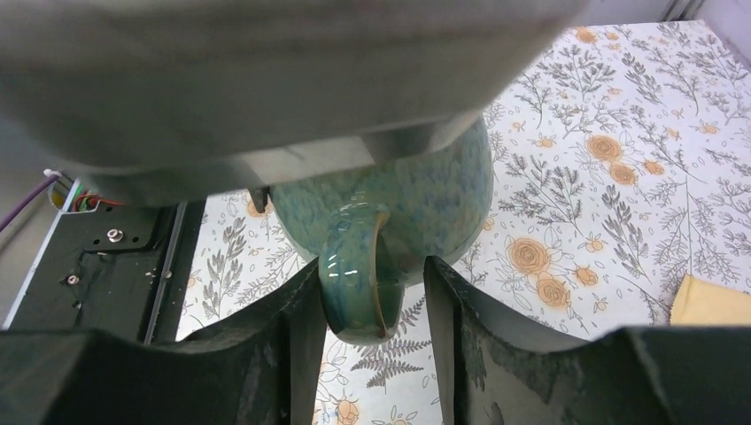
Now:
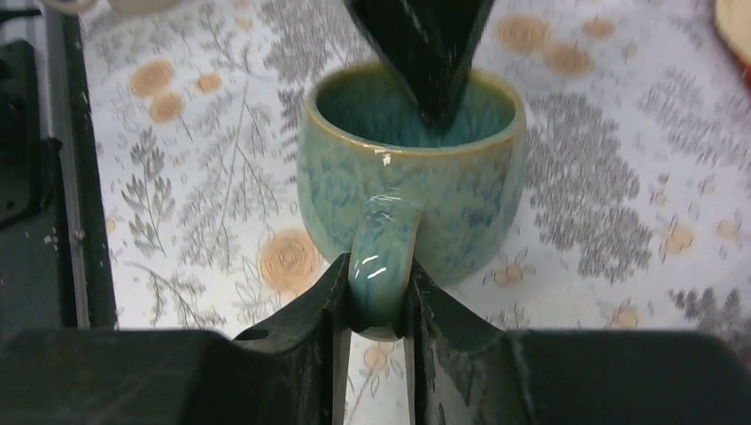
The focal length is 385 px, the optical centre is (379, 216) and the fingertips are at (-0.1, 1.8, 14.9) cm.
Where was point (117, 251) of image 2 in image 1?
[189, 304]
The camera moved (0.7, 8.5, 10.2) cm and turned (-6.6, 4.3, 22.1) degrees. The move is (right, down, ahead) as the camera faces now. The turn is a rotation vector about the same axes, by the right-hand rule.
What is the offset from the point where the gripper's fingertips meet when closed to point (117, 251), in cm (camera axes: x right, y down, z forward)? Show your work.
Match in image 1: (189, 304)
Lens distortion: small
Corrected for the turn = (189, 304) rotated by (6.6, -4.3, -22.1) degrees = (199, 332)
Disparity in x = 199 − 117 = 82 px
Pixels from centre = 199 − 379 = -180 px
Depth = (focal length × move right − pixels from centre × move ahead) / disparity = (385 × 0.7 − (-180) × 10.2) / 82 = (269.5 − (-1836)) / 82 = 2105.5 / 82 = 25.7 cm
Right of the camera ≈ -17.7 cm
Down from the camera ≈ 2.4 cm
Offset = (right, down, depth) − fingertips = (-17.7, 2.4, 25.7) − (-0.1, 1.8, 14.9) = (-17.6, 0.6, 10.8) cm
Would closing now pinch that exact spot? no
